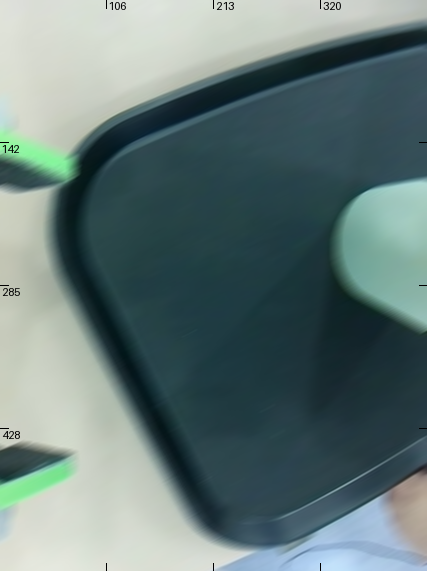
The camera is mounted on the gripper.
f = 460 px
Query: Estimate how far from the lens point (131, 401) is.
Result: about 230mm
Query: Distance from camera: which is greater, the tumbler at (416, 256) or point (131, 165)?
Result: point (131, 165)
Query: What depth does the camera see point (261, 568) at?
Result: about 1191mm
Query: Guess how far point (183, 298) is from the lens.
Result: about 240mm
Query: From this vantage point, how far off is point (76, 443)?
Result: about 241mm
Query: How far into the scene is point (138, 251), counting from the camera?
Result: about 232mm
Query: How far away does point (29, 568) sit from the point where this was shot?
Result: about 246mm
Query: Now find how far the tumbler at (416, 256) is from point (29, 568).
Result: about 289mm
